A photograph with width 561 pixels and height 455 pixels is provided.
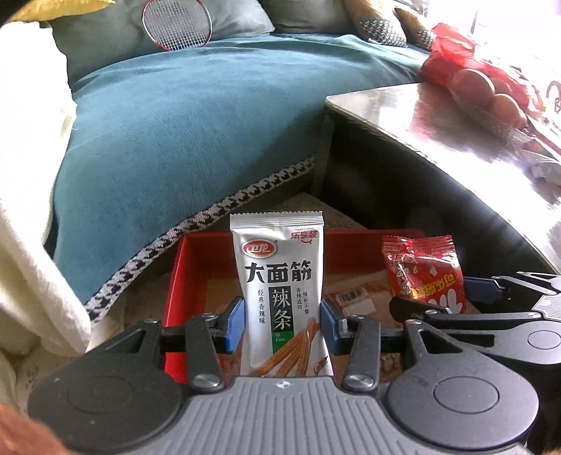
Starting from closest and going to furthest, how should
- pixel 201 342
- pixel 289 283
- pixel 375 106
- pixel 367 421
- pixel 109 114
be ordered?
pixel 367 421 < pixel 201 342 < pixel 289 283 < pixel 109 114 < pixel 375 106

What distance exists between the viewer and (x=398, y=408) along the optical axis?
1.85 inches

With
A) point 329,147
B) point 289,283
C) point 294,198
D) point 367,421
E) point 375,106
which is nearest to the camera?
point 367,421

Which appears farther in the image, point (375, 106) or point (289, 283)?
point (375, 106)

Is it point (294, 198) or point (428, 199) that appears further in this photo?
point (294, 198)

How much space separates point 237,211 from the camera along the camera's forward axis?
1.016ft

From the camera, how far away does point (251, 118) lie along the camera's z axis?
26.3 centimetres

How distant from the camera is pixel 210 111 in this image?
24.7cm

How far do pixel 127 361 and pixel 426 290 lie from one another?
0.185m

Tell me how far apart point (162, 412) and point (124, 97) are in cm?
40.5

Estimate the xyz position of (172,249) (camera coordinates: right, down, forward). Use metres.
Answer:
(-0.127, 0.008, 0.284)

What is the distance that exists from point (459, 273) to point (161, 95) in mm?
386

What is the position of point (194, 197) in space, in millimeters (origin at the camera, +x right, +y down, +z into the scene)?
(-87, -45, 247)

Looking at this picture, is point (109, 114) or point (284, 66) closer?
point (109, 114)

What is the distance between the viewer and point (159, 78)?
0.339 m

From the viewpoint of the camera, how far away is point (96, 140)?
0.212m

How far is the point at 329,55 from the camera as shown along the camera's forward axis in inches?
18.19

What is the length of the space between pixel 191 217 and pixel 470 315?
25.1cm

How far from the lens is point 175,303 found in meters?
0.222

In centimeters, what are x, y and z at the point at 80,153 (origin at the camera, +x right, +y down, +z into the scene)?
(-21.5, -9.5, 20.5)

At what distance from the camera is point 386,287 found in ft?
0.944

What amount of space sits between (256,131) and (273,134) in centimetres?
2.3

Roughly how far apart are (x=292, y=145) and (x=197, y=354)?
287 mm
